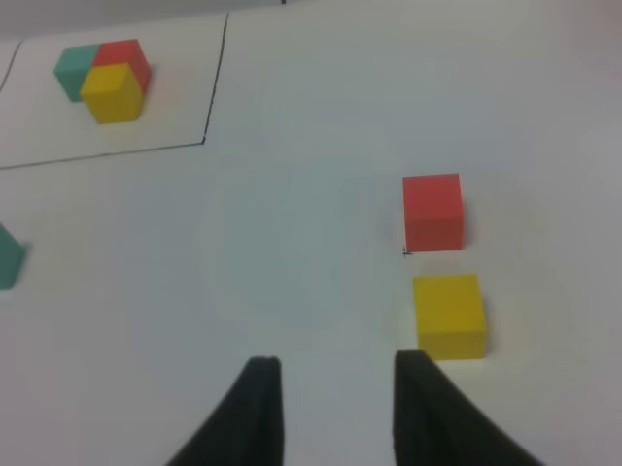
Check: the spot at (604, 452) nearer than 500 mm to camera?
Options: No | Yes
Yes
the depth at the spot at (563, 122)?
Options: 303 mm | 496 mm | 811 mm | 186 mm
496 mm
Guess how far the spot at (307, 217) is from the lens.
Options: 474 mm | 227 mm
474 mm
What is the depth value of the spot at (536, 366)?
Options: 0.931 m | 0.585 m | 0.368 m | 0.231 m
0.368 m
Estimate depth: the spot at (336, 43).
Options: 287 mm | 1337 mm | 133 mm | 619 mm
619 mm
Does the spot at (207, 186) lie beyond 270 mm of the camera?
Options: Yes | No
Yes
